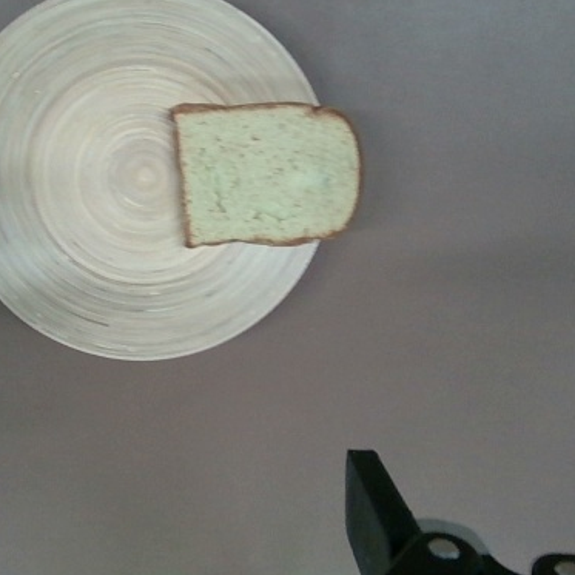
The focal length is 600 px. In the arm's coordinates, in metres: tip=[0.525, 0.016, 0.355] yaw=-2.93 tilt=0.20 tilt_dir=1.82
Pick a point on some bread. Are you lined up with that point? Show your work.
Bread: at (272, 170)
Where the gripper would land: (192, 198)
Gap right in the image ≈ 0.062 m
Gap up in the image ≈ 0.023 m
Image right, in the arm's axes = (cos(yaw), sin(yaw)) = (cos(-2.93), sin(-2.93)) = (-0.978, -0.210)
Image up, in the arm's axes = (-sin(yaw), cos(yaw)) = (0.210, -0.978)
Move = gap right × image right + gap up × image up = 0.062 × (-0.978, -0.210) + 0.023 × (0.210, -0.978) = (-0.056, -0.036) m
Goal = tip + move = (0.525, 0.016) + (-0.056, -0.036) = (0.469, -0.020) m
Distance to move = √((-0.056)² + (-0.036)²) = 0.067 m
Lined up (within 0.02 m)? 0.067 ≥ 0.02, so no
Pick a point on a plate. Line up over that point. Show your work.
Plate: at (62, 185)
Where the gripper would land: (192, 198)
Gap right in the image ≈ -0.110 m
Gap up in the image ≈ 0.009 m
Image right, in the arm's axes = (cos(yaw), sin(yaw)) = (cos(-2.93), sin(-2.93)) = (-0.978, -0.210)
Image up, in the arm's axes = (-sin(yaw), cos(yaw)) = (0.210, -0.978)
Move = gap right × image right + gap up × image up = -0.110 × (-0.978, -0.210) + 0.009 × (0.210, -0.978) = (0.109, 0.014) m
Goal = tip + move = (0.525, 0.016) + (0.109, 0.014) = (0.634, 0.030) m
Distance to move = √(0.109² + 0.014²) = 0.110 m
Already lined up (within 0.02 m)? 0.110 ≥ 0.02, so no
